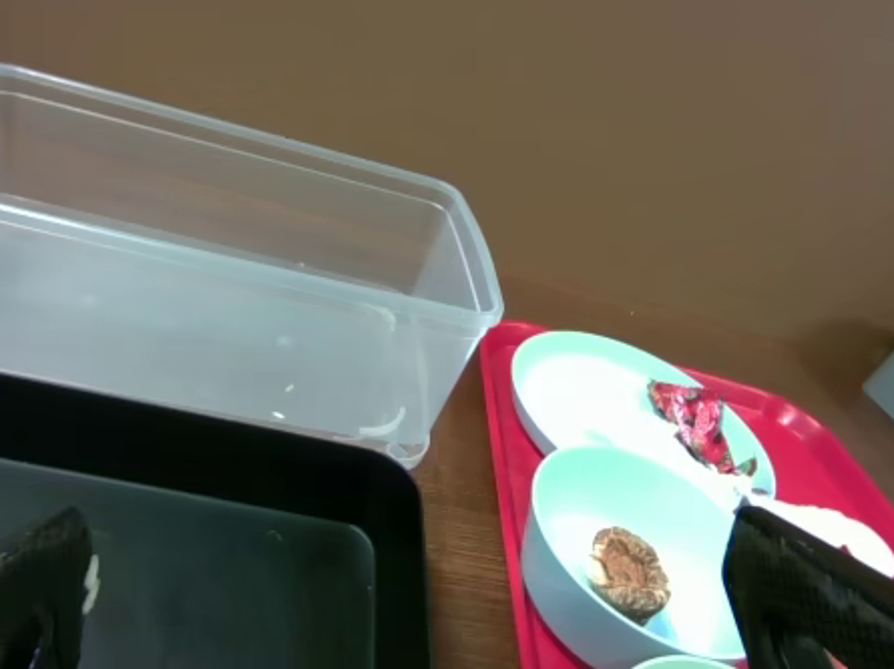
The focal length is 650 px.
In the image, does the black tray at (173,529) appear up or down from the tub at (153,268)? down
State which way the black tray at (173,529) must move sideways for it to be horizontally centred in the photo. right
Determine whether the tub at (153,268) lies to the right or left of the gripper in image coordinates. left
